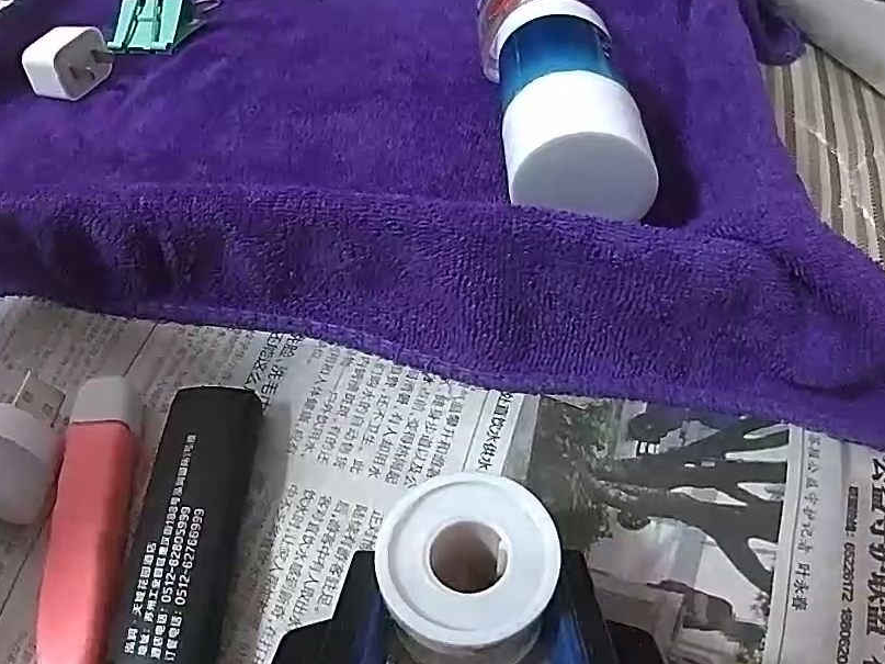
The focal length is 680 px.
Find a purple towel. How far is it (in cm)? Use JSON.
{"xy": [201, 168], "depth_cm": 19.1}
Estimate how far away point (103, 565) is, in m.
0.119
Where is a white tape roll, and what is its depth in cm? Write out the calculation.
Location: (468, 554)
Opposite edges: (384, 602), (560, 547)
Apparent size = √((560 − 384)² + (602 − 547)²) = 184 px
Real size ≈ 2.8 cm
Distance from the camera = focal length × real size ÷ apparent size = 680 × 2.8 ÷ 184 = 10.3 cm
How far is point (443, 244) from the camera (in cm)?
12.7
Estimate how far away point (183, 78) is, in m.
0.223
